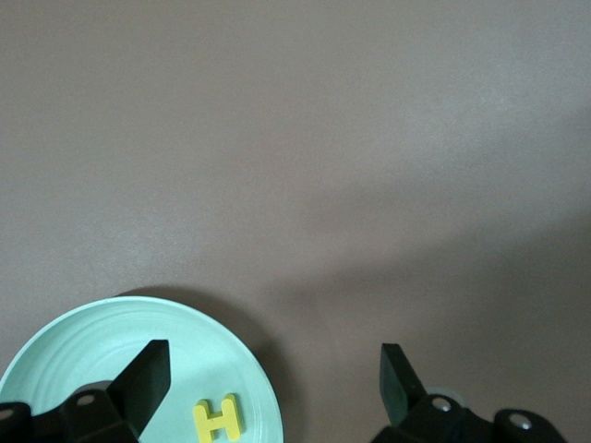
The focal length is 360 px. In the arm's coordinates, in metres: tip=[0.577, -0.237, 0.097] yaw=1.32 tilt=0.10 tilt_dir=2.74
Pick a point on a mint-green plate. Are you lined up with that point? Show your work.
Mint-green plate: pixel (55, 355)
Where the gripper would land: (282, 310)
Error right in the image: about -0.165 m
Error up in the image: about -0.029 m
Image right, in the arm's axes = (cos(yaw), sin(yaw)) = (cos(1.32), sin(1.32)) = (0.248, 0.969)
Image up, in the arm's axes = (-sin(yaw), cos(yaw)) = (-0.969, 0.248)
Move = error right * image right + error up * image up = -0.165 * (0.248, 0.969) + (-0.029) * (-0.969, 0.248) = (-0.013, -0.167) m
New position = tip + move = (0.577, -0.237) + (-0.013, -0.167) = (0.564, -0.404) m
Distance to move = sqrt((-0.013)^2 + (-0.167)^2) = 0.168 m
Lined up (within 0.02 m)? 0.168 >= 0.02, so no
